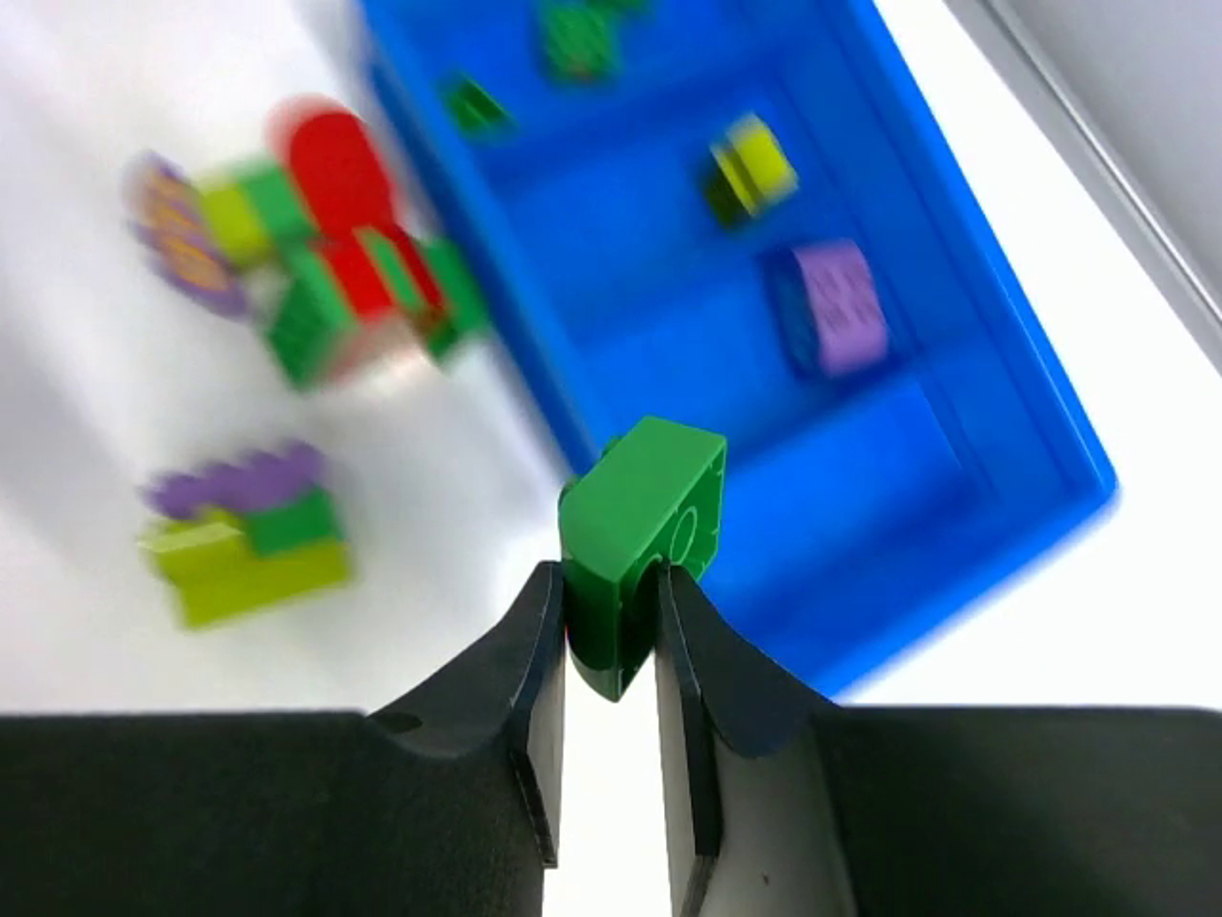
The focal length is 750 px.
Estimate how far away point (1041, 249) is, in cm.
42.2
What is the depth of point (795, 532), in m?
0.371
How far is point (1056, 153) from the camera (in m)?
0.428
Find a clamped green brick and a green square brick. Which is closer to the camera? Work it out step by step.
Clamped green brick: pixel (646, 507), depth: about 13.2 cm
Green square brick: pixel (302, 524), depth: about 29.5 cm
Comparison: 13.2 < 29.5
Closer to the camera: clamped green brick
